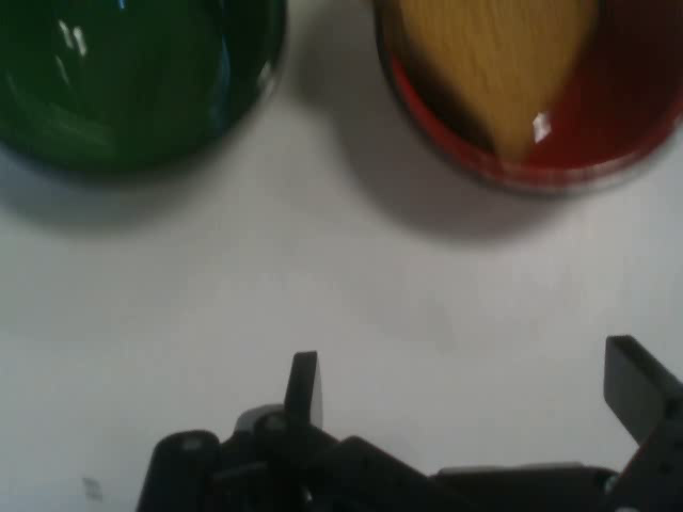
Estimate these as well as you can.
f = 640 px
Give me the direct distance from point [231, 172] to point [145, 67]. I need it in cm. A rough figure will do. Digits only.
7
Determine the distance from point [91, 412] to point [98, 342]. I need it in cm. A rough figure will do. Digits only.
3
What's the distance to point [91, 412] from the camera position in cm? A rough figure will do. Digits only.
33
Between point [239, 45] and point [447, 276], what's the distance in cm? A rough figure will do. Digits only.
16
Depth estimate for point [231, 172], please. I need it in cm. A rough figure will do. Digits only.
35
